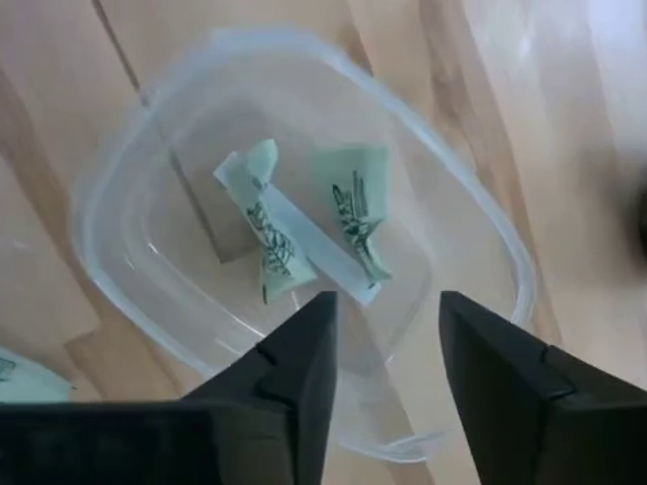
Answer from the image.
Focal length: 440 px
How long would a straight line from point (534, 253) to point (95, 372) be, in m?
Looks like 0.201 m.
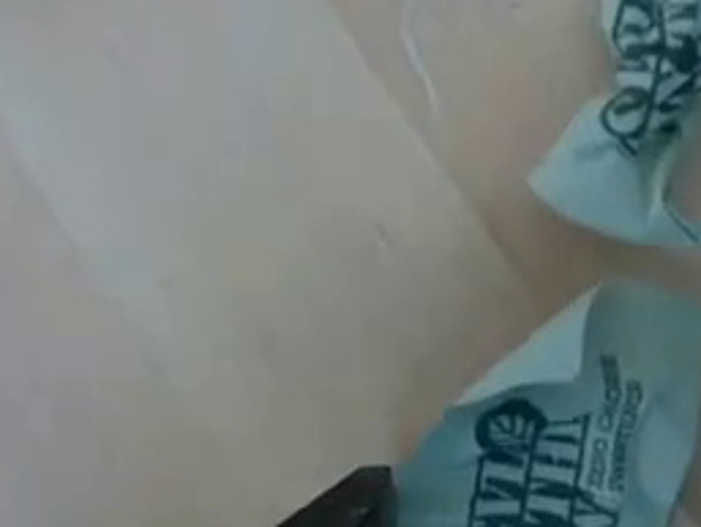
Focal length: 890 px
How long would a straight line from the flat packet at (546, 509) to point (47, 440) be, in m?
Looks like 0.063 m.
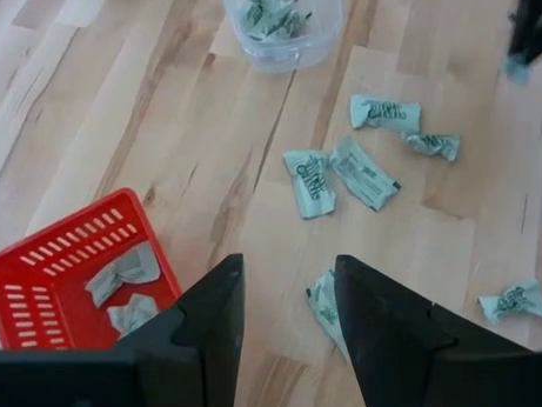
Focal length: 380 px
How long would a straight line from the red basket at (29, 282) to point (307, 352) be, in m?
Looks like 0.210 m.
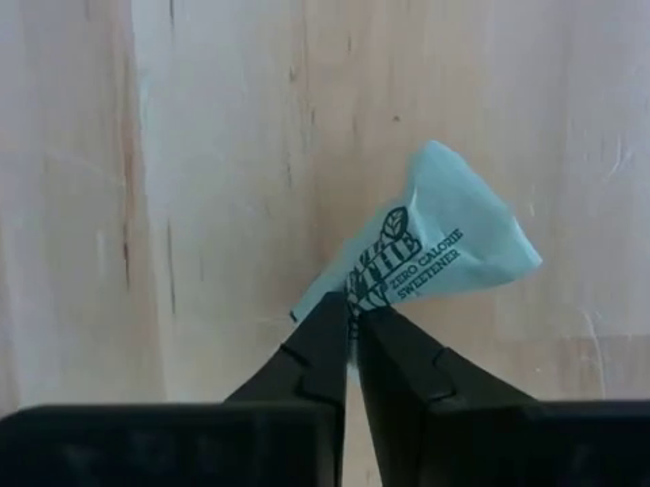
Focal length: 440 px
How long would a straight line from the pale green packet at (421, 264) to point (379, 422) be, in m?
Looks like 0.033 m.
